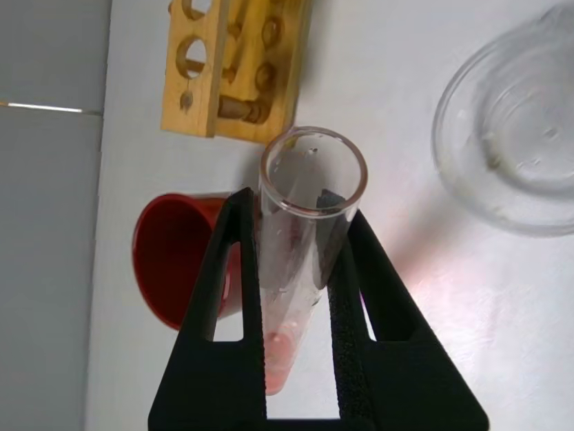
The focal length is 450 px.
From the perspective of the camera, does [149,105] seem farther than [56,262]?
No

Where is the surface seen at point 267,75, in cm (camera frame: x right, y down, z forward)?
(-1.4, -9.5, 30.2)

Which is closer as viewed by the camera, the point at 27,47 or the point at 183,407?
the point at 183,407

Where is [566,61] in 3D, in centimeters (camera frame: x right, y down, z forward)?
(13.3, -7.3, 22.3)

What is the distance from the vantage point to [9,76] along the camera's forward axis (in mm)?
350

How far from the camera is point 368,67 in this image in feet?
0.914

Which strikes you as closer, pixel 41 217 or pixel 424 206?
pixel 424 206

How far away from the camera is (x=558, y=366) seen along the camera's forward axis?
237 millimetres

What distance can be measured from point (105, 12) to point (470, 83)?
1.090 ft

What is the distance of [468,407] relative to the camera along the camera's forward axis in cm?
7.1

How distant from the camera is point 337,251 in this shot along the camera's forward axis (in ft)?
0.362

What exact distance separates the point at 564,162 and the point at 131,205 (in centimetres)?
34.3

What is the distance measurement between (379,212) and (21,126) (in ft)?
1.014

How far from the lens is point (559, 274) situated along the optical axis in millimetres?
234

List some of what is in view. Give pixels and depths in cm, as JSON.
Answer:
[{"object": "container", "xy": [555, 123], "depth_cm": 22.8}]

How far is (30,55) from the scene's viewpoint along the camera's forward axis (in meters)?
0.359

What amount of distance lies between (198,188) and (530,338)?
252 mm

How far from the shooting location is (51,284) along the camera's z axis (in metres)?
0.429
